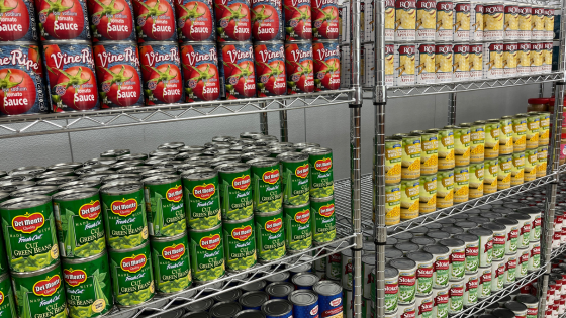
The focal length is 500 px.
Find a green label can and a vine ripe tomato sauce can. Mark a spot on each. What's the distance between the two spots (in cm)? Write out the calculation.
Green label can: pixel (79, 223), depth ≈ 79.4 cm
Vine ripe tomato sauce can: pixel (71, 76), depth ≈ 77.7 cm
Offset in the image plane ≈ 23.3 cm
Depth offset = 79.4 - 77.7 = 1.7 cm
Total distance = sqrt(offset in the image plane^2 + depth offset^2) = sqrt(23.3^2 + 1.7^2) = 23.4 cm
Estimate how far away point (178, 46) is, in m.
0.894
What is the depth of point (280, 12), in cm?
97.5
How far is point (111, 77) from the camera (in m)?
0.814
